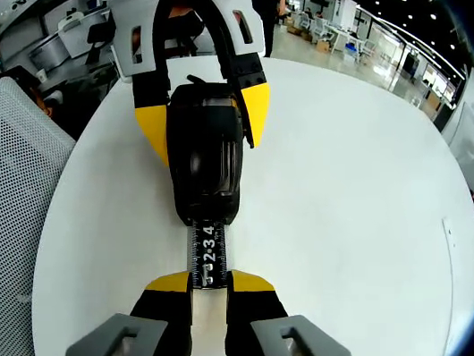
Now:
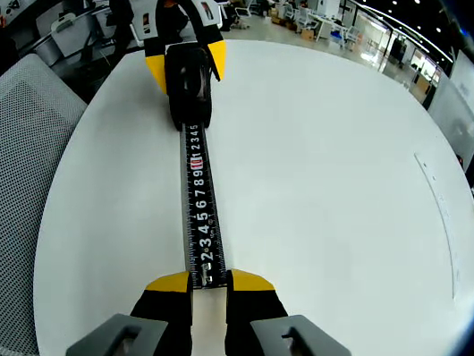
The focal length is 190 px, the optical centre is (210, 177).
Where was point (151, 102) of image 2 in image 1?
[152, 160]
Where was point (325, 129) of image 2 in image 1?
[369, 216]
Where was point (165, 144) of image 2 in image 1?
[172, 245]
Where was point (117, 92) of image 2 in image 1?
[111, 131]
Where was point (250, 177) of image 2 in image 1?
hidden
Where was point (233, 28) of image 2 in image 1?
hidden
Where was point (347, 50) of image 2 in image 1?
[361, 64]
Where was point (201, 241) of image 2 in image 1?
moved
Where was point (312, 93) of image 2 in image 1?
[356, 154]
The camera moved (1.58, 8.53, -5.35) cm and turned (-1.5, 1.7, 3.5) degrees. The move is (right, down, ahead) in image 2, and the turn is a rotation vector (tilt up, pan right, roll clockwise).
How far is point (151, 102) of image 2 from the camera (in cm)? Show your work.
Match in image 1: (152, 160)
Lens distortion: too large to triangulate
Depth ≈ 23.6 cm
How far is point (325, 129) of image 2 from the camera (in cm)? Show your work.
Match in image 1: (369, 216)
Lens distortion: too large to triangulate
Depth ≈ 19.6 cm
